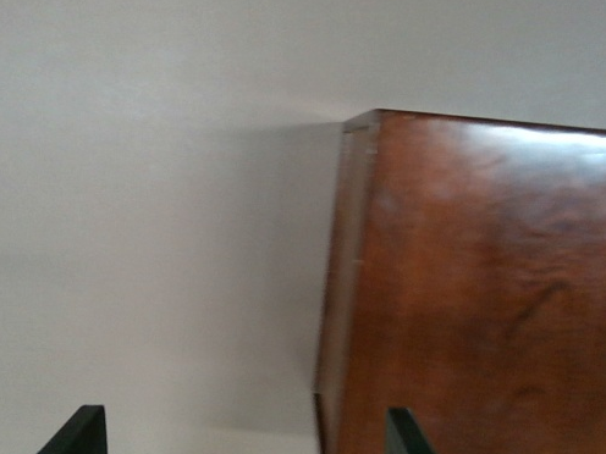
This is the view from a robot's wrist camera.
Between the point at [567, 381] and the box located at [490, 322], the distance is 8.3 cm.
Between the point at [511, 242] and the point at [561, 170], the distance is 6.2 cm.
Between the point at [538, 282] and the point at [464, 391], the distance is 10.4 cm.
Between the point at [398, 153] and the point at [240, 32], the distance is 28.6 cm.
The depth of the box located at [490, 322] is 37.5 cm.
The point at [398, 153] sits 35.2 cm from the camera.
